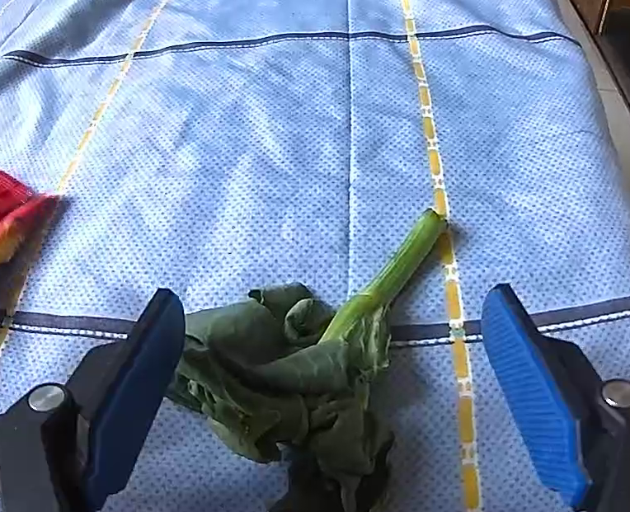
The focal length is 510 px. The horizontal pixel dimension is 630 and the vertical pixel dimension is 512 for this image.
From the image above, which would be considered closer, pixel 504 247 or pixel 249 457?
pixel 249 457

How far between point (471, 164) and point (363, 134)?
4.6 cm

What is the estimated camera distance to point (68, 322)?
0.526 feet

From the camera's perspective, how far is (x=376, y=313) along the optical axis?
15.0 centimetres

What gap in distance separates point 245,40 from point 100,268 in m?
0.146

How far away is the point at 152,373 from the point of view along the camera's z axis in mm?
98

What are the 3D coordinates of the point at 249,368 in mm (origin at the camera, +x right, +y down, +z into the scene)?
(-17, 30, 129)

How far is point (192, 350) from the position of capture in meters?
0.126

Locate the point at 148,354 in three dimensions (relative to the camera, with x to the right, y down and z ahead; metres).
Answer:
(-0.033, 0.021, 0.097)

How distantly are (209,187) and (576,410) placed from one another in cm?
15.3

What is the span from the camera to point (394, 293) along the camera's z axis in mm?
159

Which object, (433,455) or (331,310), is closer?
(433,455)

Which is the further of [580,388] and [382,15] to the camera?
[382,15]

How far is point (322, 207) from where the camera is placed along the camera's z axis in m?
0.183

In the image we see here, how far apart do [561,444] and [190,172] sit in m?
0.165

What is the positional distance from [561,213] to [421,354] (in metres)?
0.077

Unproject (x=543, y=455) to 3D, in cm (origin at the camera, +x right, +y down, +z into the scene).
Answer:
(3.9, 3.7, 7.9)

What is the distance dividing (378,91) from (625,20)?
130.5 cm

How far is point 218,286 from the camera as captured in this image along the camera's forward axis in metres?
0.167

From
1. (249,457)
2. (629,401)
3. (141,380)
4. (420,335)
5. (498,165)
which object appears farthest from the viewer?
(498,165)

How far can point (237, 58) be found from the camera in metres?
0.238

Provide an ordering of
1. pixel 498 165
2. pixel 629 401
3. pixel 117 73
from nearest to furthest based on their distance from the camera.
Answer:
pixel 629 401, pixel 498 165, pixel 117 73

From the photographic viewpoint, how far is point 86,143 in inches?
8.33
